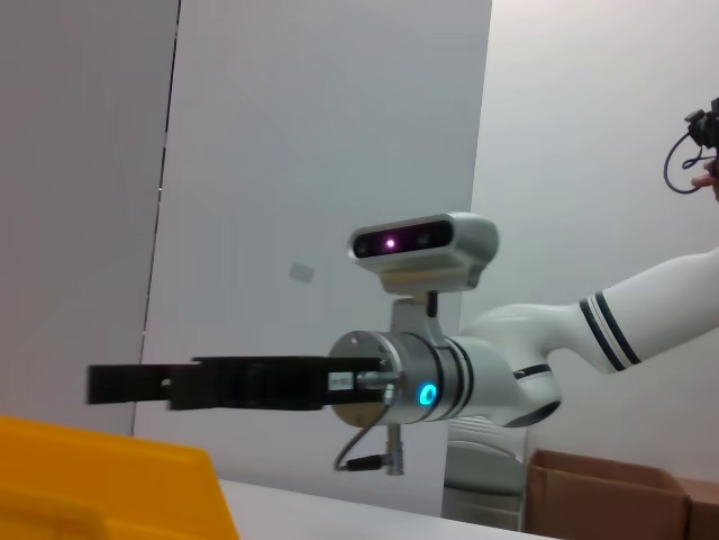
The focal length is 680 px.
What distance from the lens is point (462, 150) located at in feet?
2.77

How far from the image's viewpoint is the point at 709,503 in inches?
91.82

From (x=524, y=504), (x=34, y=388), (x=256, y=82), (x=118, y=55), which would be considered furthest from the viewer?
(x=524, y=504)

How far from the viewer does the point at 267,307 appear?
2.873 ft

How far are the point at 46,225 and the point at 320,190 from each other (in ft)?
1.08

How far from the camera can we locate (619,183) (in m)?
2.60

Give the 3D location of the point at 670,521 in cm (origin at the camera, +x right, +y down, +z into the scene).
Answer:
(107.8, 84.1, 234.1)

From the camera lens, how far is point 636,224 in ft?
8.52

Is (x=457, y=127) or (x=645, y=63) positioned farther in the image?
(x=645, y=63)

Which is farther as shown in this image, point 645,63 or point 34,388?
point 645,63

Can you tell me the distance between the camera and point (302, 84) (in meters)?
0.88

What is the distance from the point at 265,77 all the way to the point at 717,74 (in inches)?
89.23

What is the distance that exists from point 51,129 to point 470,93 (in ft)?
1.57

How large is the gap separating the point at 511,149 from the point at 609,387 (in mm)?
1016

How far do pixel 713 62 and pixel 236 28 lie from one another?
7.469 ft

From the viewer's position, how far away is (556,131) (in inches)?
103.98

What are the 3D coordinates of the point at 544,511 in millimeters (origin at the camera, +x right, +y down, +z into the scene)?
(665, 823, 2389)

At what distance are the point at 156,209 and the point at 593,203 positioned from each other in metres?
2.09

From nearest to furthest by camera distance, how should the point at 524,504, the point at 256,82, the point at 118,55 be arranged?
the point at 118,55 < the point at 256,82 < the point at 524,504

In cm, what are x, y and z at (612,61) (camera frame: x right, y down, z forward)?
(98.6, -80.2, 261.3)

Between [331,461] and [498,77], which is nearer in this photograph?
[331,461]

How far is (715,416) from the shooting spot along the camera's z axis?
8.721ft

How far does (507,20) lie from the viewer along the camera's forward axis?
268.1 centimetres
